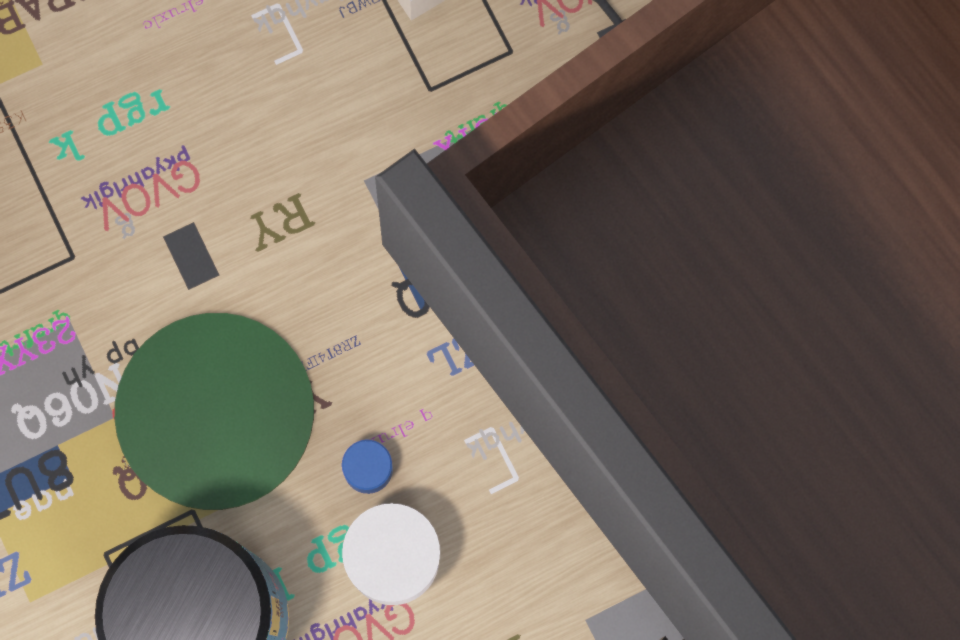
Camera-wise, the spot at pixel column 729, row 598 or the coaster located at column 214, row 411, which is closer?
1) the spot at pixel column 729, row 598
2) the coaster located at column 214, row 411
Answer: 1
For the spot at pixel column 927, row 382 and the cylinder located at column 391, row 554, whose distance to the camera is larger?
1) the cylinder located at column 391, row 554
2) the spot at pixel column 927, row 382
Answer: 1
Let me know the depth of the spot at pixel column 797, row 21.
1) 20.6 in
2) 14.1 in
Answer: 1
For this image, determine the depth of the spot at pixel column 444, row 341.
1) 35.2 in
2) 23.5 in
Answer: 1
